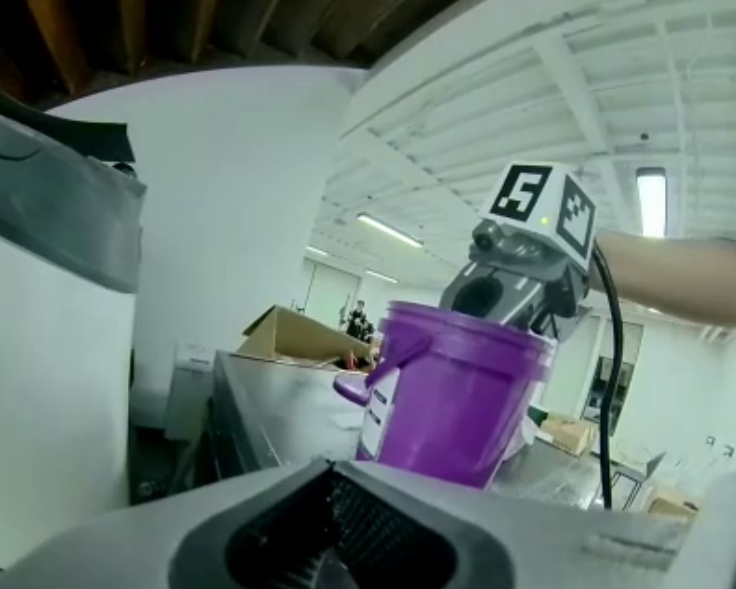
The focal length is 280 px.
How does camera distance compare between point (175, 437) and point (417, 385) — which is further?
point (175, 437)

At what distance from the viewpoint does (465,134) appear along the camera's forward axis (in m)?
2.086

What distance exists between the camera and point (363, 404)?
0.441 m

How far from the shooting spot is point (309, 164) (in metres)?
1.579

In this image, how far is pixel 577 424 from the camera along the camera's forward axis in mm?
3914

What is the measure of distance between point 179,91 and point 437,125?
180.7 cm

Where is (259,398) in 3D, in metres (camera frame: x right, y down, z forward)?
(-0.141, 0.137, 0.333)

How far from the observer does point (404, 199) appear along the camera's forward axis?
3.472m

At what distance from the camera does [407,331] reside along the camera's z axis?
223 mm

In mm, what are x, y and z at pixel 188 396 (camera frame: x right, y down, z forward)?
(-622, 354, 816)

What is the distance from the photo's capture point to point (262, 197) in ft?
4.702

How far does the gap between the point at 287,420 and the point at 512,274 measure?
27.7cm

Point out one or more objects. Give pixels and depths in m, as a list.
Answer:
- bucket [458,396]: 0.199 m

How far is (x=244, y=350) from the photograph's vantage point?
3.226 feet

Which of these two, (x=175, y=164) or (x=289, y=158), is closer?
(x=175, y=164)

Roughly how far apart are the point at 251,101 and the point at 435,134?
151.4cm

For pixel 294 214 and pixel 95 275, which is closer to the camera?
pixel 95 275

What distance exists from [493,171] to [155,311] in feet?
9.232
